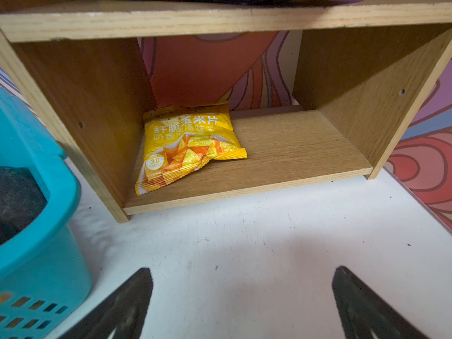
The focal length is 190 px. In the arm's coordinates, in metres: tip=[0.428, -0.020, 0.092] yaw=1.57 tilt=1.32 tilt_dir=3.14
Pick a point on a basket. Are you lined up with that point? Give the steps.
Basket: pixel (35, 273)
Spot straight below the gripper: (241, 322)
Error right in the image ≈ -0.117 m
Error up in the image ≈ 0.008 m
Image right, in the arm's axes = (cos(yaw), sin(yaw)) = (cos(1.57), sin(1.57)) = (0.001, 1.000)
Image up, in the arm's axes = (-sin(yaw), cos(yaw)) = (-1.000, 0.001)
Move = error right × image right + error up × image up = -0.117 × (0.001, 1.000) + 0.008 × (-1.000, 0.001) = (-0.008, -0.117) m
Goal = tip + move = (0.428, -0.020) + (-0.008, -0.117) = (0.420, -0.137) m
Distance to move = √((-0.008)² + (-0.117)²) = 0.117 m
Lined up (within 0.02 m)? 0.117 ≥ 0.02, so no
